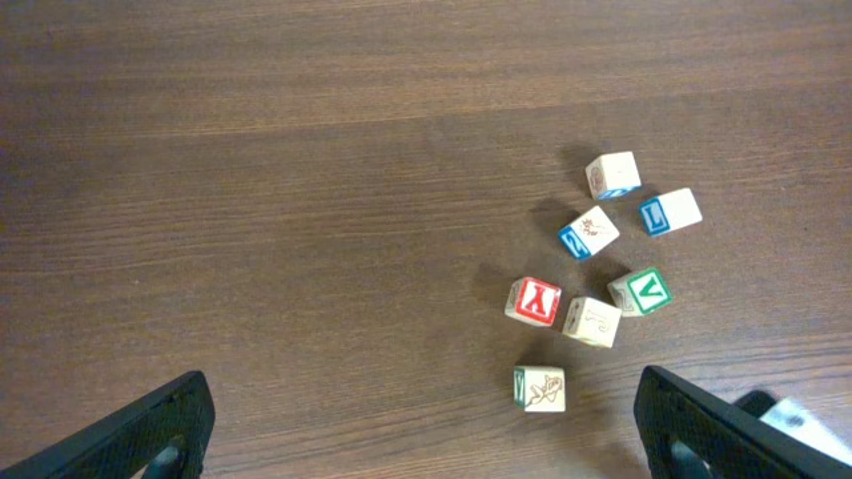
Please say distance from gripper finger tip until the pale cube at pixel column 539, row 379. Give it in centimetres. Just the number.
24.9

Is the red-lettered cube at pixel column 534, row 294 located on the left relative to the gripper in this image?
No.

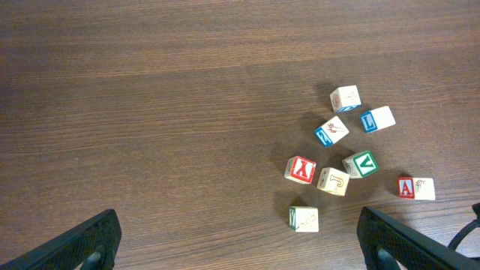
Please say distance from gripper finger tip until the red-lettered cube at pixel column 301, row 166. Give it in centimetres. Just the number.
25.0

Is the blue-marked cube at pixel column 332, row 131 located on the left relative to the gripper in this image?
No.

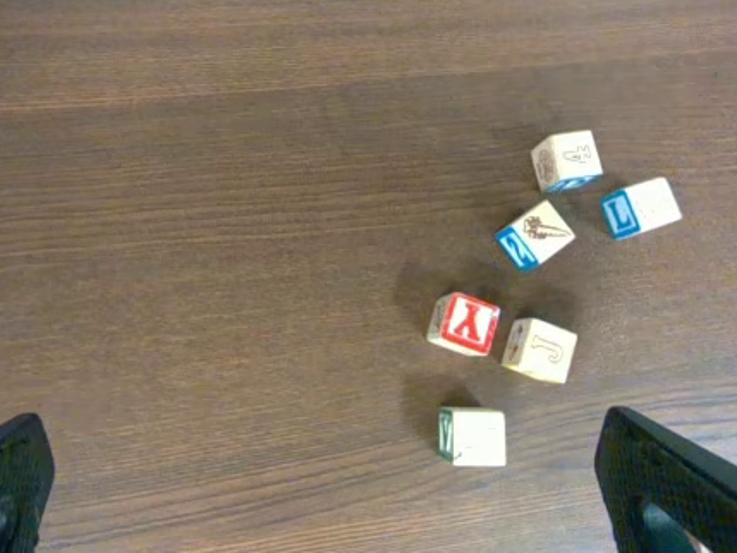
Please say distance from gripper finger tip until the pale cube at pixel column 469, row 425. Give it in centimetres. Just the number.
24.8

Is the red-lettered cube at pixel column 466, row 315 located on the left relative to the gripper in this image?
No.

